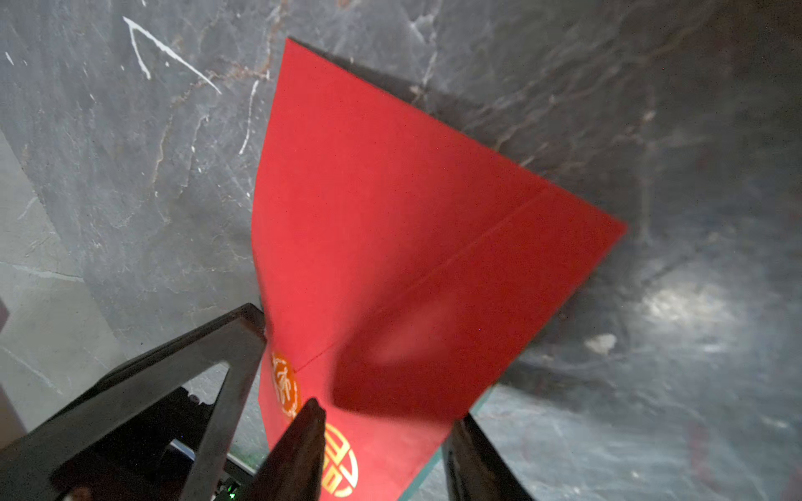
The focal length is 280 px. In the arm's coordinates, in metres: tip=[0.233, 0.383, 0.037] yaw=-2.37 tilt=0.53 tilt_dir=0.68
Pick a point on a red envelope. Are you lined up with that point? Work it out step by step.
Red envelope: pixel (421, 251)
Spot straight below the gripper: (389, 408)
Error right in the image ~ 0.002 m
Error up in the image ~ 0.050 m
Image right, in the arm's axes = (cos(yaw), sin(yaw)) = (cos(-2.37), sin(-2.37)) = (-0.717, -0.697)
Image up, in the arm's axes = (-sin(yaw), cos(yaw)) = (0.697, -0.717)
Move = error right * image right + error up * image up = 0.002 * (-0.717, -0.697) + 0.050 * (0.697, -0.717) = (0.033, -0.037) m
Goal = tip + move = (0.233, 0.383) + (0.033, -0.037) = (0.266, 0.346) m
Length of the move = sqrt(0.033**2 + (-0.037)**2) = 0.050 m
Lined up (within 0.02 m)? 0.050 >= 0.02, so no
